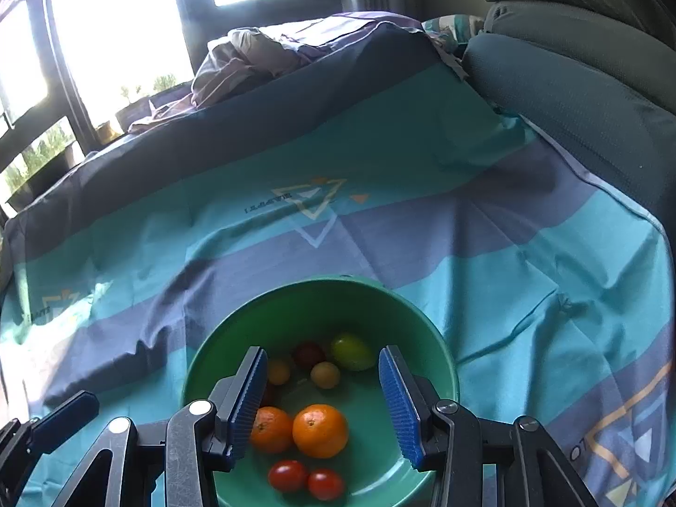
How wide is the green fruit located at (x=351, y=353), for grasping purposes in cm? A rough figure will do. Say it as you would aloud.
four centimetres

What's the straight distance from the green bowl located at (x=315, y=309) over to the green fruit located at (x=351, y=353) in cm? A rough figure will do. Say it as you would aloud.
five centimetres

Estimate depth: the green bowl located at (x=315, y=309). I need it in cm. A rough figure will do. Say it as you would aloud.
twenty-six centimetres

